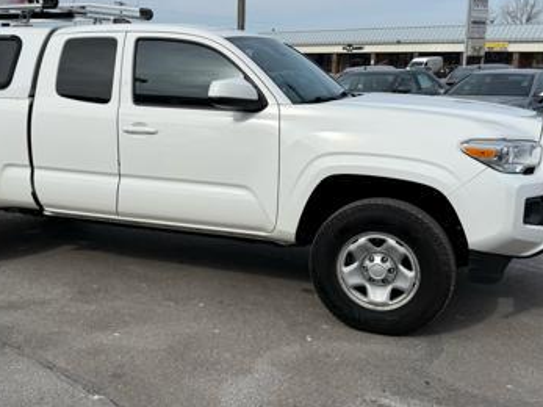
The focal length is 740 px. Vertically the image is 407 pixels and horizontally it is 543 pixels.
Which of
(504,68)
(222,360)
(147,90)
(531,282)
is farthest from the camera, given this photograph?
(504,68)

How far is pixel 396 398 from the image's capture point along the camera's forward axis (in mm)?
3834

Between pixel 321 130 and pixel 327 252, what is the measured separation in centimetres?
75

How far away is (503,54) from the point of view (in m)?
65.1

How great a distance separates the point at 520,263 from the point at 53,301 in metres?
3.82

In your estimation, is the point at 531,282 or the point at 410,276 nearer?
the point at 410,276

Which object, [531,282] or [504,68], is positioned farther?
[504,68]

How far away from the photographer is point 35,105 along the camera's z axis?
17.3 feet

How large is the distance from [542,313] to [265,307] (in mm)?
1862

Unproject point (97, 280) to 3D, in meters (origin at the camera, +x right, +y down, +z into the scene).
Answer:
(-1.32, 0.59, 5.50)

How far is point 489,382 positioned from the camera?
13.4 feet

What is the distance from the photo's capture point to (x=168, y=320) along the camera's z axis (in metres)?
4.74

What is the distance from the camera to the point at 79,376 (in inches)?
152

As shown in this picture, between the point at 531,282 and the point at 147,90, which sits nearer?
the point at 147,90

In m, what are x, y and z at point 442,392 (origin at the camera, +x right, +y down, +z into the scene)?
(0.86, 0.97, 3.94)

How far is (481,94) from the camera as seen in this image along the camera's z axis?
1285 centimetres

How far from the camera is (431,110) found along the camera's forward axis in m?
4.63

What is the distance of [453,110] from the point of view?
4709mm

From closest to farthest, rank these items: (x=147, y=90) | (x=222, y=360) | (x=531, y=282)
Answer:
(x=222, y=360) → (x=147, y=90) → (x=531, y=282)

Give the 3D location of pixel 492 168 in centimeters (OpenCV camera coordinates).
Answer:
(123, -20, 432)

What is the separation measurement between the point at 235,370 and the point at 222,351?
264 millimetres

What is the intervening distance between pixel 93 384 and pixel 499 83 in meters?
11.0

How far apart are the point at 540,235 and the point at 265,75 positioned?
1.91m
